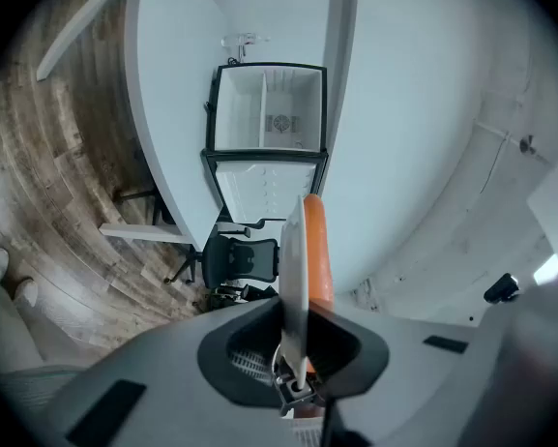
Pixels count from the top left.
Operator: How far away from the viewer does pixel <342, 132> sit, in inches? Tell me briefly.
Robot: Roughly 38.4 inches from the viewpoint.
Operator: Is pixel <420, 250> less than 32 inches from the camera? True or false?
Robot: false
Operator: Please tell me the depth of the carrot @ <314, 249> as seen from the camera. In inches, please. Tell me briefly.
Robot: 4.8 inches from the camera.
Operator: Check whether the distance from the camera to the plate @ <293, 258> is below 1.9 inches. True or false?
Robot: false
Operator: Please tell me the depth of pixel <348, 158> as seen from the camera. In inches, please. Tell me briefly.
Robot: The camera is 44.1 inches from pixel <348, 158>.
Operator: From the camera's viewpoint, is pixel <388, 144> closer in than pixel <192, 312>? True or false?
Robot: true
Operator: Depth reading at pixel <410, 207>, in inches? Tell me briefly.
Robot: 56.1 inches from the camera.
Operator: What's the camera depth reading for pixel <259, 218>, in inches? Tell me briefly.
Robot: Depth: 29.4 inches.
